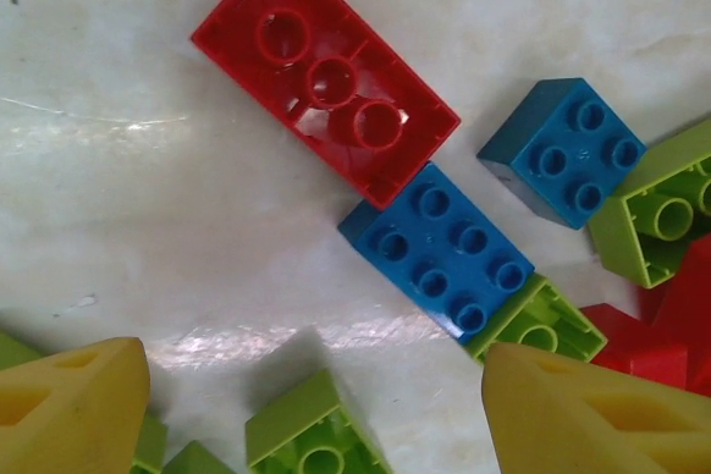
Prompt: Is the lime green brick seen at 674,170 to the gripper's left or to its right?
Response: right

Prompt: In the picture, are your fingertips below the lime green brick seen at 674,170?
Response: yes

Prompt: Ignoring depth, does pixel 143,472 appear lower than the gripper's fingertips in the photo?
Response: yes

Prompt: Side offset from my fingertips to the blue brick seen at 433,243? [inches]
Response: right 1.3 inches

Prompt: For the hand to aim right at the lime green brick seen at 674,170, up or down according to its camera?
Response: up

